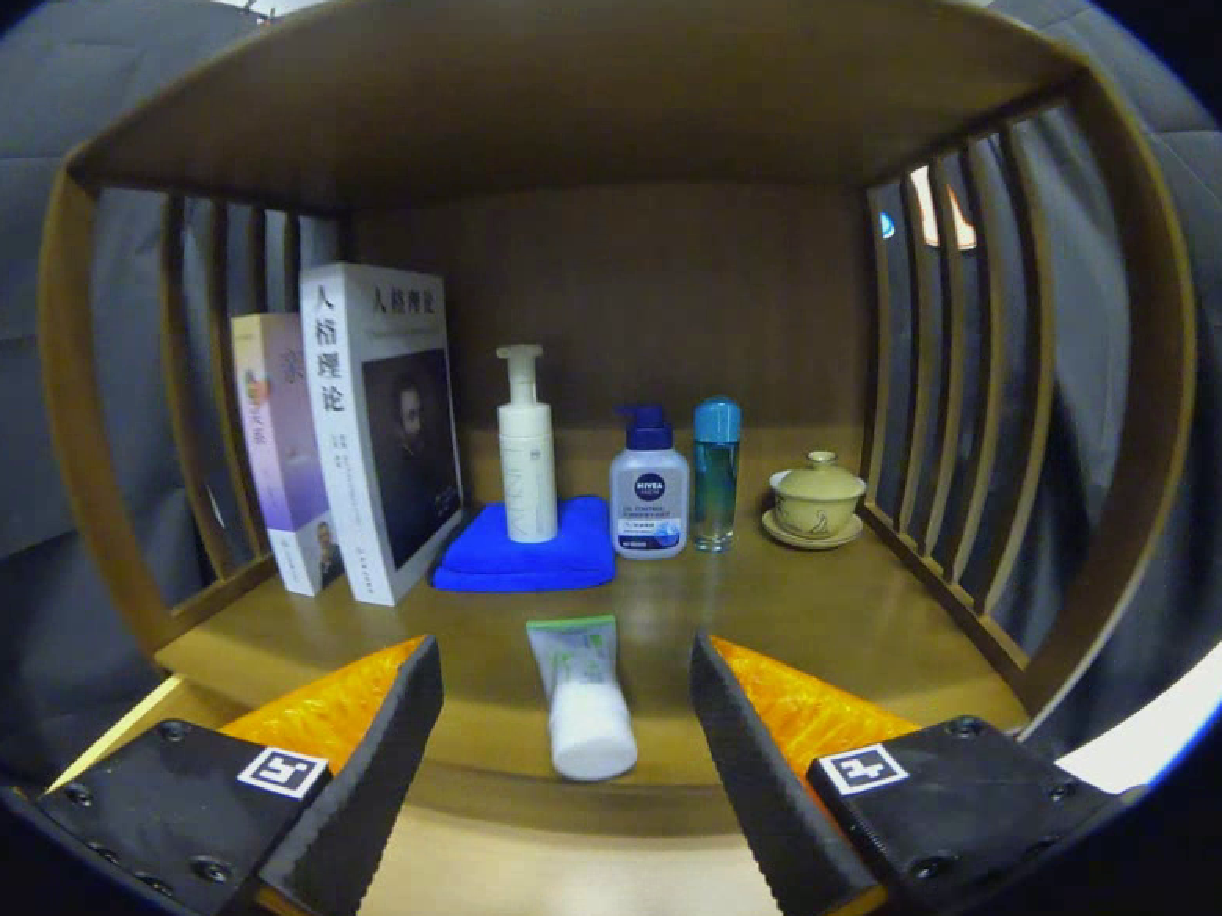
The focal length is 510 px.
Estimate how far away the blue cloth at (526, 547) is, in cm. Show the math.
Real span ≈ 12.6 cm
Edges: (445, 556), (609, 539)
Span in pixels = √((609 - 445)² + (556 - 539)²) = 165 px
Distance = focal length × real span / span in pixels = 510 × 12.6 / 165 = 38.9 cm
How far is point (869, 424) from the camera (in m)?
0.446
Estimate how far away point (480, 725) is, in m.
0.220
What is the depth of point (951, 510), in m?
0.301
